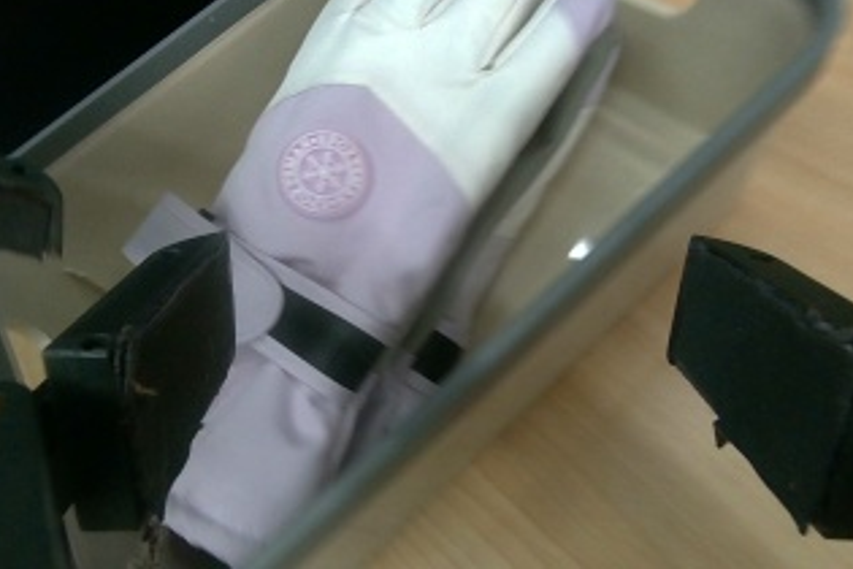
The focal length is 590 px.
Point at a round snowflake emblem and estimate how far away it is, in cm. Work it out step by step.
Position in the image: (326, 174)
Edge pixels: (280, 174), (369, 174)
Size in the image = 369 - 280 = 89 px
Real size: about 2.9 cm
Distance from the camera = focal length * real size / size in the image = 590 * 2.9 / 89 = 19.2 cm
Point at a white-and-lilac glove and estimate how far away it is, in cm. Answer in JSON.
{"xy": [453, 33], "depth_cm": 19.6}
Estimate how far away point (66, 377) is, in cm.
6.4
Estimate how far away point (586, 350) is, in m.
0.216
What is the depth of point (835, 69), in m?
0.248
